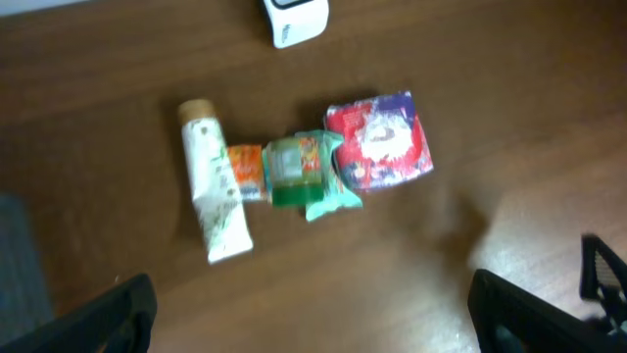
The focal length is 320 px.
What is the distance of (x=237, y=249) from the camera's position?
1.372 ft

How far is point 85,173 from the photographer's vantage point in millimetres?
422

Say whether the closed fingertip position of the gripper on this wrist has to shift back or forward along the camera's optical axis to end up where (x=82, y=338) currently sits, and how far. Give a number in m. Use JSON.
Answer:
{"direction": "back", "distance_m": 0.028}

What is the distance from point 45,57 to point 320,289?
500mm

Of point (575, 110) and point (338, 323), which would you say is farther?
point (575, 110)

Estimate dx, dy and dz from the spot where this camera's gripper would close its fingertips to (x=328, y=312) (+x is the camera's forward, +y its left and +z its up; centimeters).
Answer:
(36.3, -2.1, -16.1)

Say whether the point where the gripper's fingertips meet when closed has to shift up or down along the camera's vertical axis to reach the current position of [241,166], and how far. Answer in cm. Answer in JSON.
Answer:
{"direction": "up", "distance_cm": 4.8}

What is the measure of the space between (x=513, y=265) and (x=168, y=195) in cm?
55.0

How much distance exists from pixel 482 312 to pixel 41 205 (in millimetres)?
513

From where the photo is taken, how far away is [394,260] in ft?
1.591

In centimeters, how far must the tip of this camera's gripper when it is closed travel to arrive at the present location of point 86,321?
5.6

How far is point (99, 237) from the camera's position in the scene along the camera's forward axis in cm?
41.5

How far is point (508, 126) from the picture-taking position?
0.551 metres

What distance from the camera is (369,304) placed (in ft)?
1.542

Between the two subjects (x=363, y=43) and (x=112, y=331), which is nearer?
(x=112, y=331)

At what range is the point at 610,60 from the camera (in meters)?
0.610

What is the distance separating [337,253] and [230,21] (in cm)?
38.7

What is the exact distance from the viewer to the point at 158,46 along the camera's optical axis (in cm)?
46.0

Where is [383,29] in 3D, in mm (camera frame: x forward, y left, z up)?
(530, -115, 246)

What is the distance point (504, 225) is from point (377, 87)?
0.309m

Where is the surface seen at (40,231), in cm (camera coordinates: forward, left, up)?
(40.4, 35.2, -7.0)

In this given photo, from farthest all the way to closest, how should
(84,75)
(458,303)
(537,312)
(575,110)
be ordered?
(575,110) > (458,303) > (84,75) > (537,312)

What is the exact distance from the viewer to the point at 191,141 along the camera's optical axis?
0.411 metres

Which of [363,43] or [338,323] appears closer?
[338,323]

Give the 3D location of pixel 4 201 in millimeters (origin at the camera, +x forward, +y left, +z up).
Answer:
(392, 387, -30)

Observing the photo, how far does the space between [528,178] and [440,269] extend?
0.747 ft

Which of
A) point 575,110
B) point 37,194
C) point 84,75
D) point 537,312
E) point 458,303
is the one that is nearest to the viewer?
point 537,312
